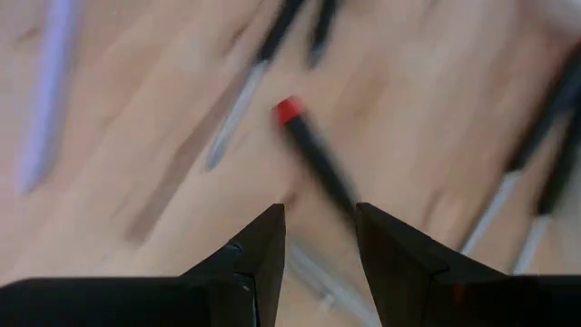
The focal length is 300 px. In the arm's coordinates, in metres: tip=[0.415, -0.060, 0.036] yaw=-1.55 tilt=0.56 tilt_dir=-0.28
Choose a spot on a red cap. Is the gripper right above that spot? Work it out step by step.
Red cap: at (289, 110)
Going straight down, the gripper lands at: (299, 219)
Gap right in the picture ~ -0.007 m
Gap up in the picture ~ 0.052 m
Picture right, in the arm's axes = (cos(yaw), sin(yaw)) = (cos(-1.55), sin(-1.55)) = (0.021, -1.000)
Picture up, in the arm's axes = (-sin(yaw), cos(yaw)) = (1.000, 0.021)
Move = gap right * picture right + gap up * picture up = -0.007 * (0.021, -1.000) + 0.052 * (1.000, 0.021) = (0.052, 0.008) m
Target = tip + move = (0.415, -0.060) + (0.052, 0.008) = (0.467, -0.052) m
Length of the move = sqrt(0.052**2 + 0.008**2) = 0.053 m
Lined up (within 0.02 m)? 0.053 >= 0.02, so no
